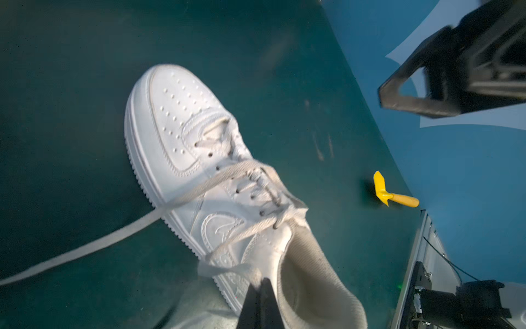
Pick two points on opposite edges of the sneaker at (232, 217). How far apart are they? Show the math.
Physical span ≈ 9.6 cm
Opposite edges: (191, 249), (280, 181)
Span in the image = √((280 − 191)² + (249 − 181)²) = 112 px
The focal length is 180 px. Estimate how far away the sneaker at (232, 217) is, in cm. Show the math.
Depth = focal length × physical span ÷ span in the image = 180 × 9.6 ÷ 112 = 15.4 cm
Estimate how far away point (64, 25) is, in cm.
17.5
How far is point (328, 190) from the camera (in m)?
0.341
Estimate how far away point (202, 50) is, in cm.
25.6
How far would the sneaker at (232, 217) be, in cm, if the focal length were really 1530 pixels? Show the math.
Depth = focal length × physical span ÷ span in the image = 1530 × 9.6 ÷ 112 = 131.1 cm
